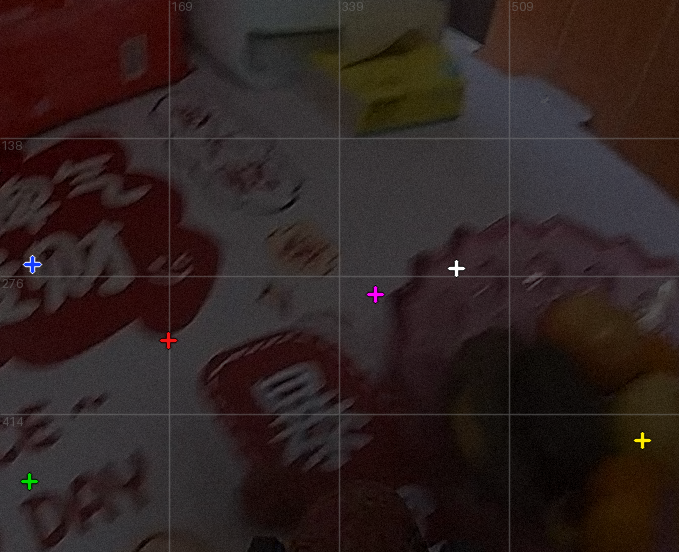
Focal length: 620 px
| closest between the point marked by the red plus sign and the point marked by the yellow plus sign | point marked by the yellow plus sign |
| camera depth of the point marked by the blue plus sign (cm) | 40.2 |
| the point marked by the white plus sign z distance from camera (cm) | 36.3 |
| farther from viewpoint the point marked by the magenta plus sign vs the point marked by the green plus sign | point marked by the magenta plus sign |
